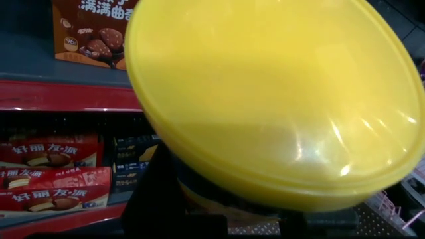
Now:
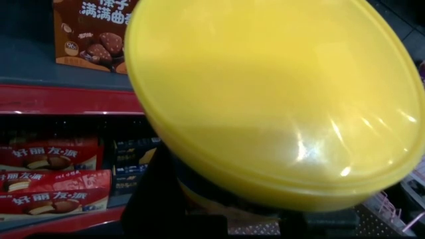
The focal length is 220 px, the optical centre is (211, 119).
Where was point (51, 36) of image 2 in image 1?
[50, 31]
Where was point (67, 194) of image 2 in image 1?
[67, 191]
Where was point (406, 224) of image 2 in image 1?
[405, 221]
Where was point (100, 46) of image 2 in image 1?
[100, 41]
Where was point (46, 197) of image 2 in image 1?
[46, 194]
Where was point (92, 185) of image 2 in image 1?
[92, 182]
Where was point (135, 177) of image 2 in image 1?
[135, 174]
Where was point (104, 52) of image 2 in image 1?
[104, 48]
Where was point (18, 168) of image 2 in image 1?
[18, 165]
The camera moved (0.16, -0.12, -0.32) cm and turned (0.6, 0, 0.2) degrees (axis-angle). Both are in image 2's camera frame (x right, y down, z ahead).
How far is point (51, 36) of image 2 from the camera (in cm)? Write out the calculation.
Match in image 1: (50, 31)
Lens distortion: small
Corrected for the turn = (50, 31) rotated by (-0.6, 0, -0.2) degrees = (50, 34)
Parallax in y = 34 - 36 = -2 px, too small to triangulate
Depth by eye: about 39.7 cm
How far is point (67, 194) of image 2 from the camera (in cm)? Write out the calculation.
Match in image 1: (67, 191)
Lens distortion: small
Corrected for the turn = (67, 191) rotated by (-0.6, 0, -0.2) degrees = (67, 194)
Parallax in x = 67 - 67 = 0 px, too small to triangulate
Depth by eye: about 51.5 cm
